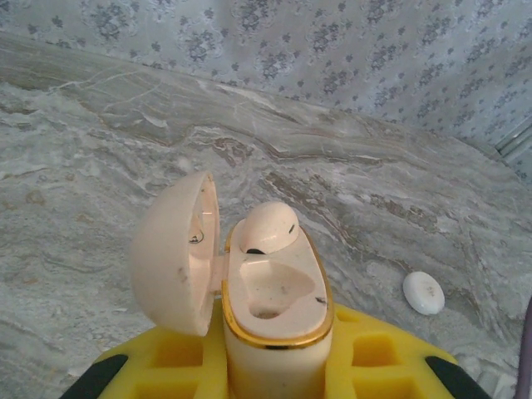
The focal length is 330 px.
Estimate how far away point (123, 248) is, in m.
0.277
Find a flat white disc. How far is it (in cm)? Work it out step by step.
Location: (424, 292)
Edge pixels: (406, 276), (440, 310)
Size in pixels = √((440 - 406)² + (310 - 276)²) = 48 px
Real size ≈ 5.1 cm
Depth = focal length · real size / size in pixels = 330 · 5.1 / 48 = 35.1 cm
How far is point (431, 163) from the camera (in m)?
0.586
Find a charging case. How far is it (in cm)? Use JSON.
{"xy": [278, 341], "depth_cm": 5.5}
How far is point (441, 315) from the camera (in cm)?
37.6
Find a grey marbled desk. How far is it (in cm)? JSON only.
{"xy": [100, 133], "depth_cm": 33.7}
